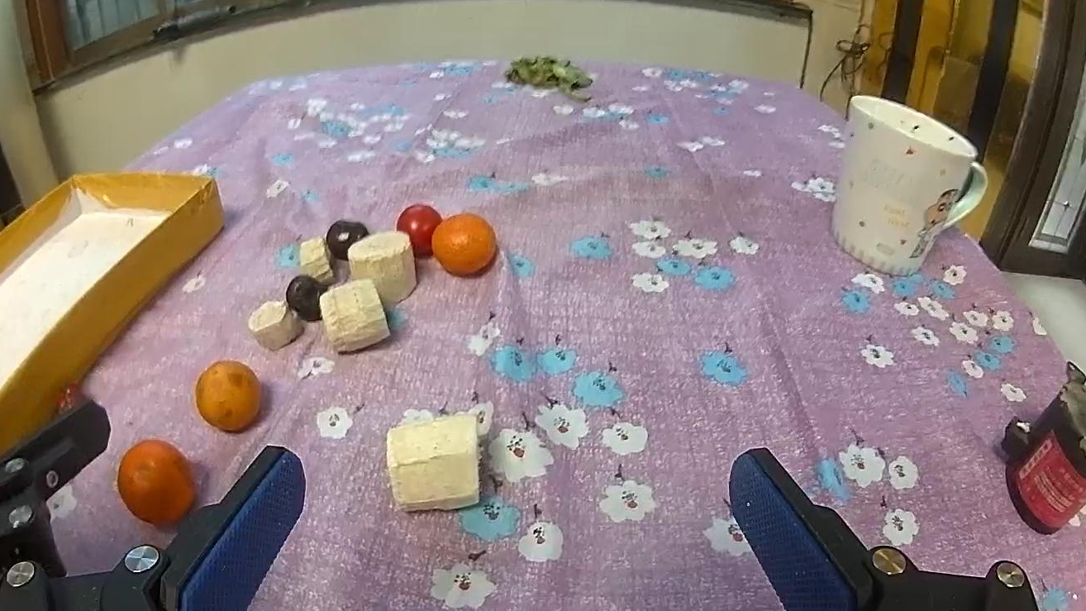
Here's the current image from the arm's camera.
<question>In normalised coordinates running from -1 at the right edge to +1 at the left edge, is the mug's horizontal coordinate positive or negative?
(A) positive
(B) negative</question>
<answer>(B)</answer>
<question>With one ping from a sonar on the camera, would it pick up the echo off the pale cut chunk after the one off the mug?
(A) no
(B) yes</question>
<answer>(A)</answer>
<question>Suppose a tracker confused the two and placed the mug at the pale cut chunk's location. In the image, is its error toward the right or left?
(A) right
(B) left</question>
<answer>(B)</answer>
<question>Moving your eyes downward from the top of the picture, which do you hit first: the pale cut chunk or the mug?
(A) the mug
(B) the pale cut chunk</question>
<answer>(A)</answer>
